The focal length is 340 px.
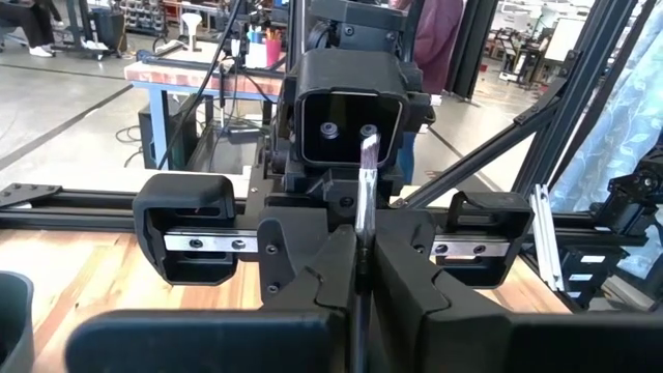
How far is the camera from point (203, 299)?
0.366m

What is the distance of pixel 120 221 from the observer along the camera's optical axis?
1.443 feet

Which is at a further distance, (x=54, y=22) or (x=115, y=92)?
(x=54, y=22)

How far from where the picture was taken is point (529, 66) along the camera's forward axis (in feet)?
15.993

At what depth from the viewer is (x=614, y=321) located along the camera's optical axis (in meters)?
0.035

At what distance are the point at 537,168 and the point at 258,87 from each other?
3.643 feet

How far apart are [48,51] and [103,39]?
2.024 feet

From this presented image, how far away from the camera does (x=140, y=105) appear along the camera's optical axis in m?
3.424

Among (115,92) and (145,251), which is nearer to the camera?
(145,251)

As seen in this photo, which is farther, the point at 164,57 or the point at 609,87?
the point at 609,87

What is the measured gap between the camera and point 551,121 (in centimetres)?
45.4

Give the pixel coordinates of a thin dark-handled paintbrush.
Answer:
(365, 177)

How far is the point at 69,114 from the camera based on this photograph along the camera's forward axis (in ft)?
9.609

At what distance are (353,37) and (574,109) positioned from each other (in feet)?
1.331

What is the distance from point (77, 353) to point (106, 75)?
4.875 meters

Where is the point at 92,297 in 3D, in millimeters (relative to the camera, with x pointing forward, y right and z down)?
(347, -252, 114)

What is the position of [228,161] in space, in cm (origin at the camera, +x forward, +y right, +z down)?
(221.6, -69.4, -18.5)

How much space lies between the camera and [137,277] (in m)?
0.381
